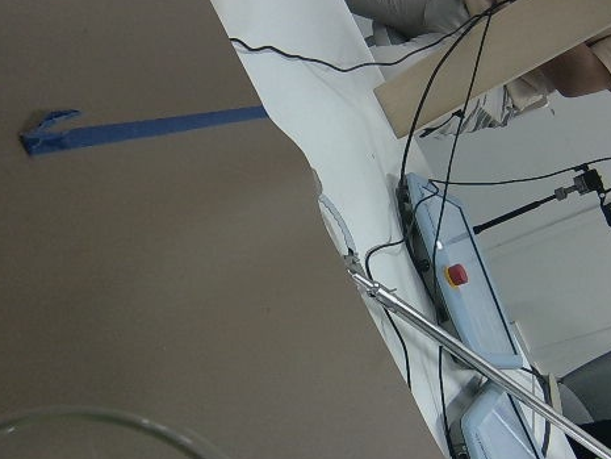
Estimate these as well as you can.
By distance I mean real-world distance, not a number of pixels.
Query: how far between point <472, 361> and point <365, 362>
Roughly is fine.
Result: 41 cm
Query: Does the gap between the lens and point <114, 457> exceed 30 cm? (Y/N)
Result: N
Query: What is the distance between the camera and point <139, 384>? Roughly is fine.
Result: 26 cm
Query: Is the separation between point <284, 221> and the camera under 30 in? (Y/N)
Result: Y
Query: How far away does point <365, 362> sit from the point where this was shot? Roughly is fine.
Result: 42 cm
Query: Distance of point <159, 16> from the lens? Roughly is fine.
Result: 39 cm
